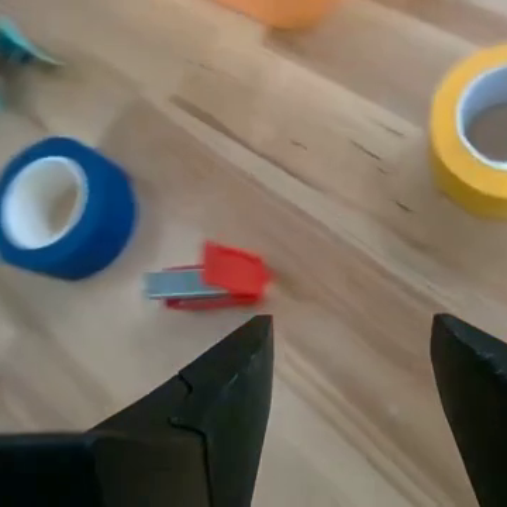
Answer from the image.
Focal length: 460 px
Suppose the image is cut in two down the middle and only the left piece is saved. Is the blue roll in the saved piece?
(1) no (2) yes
2
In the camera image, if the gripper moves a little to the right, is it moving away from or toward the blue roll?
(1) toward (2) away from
2
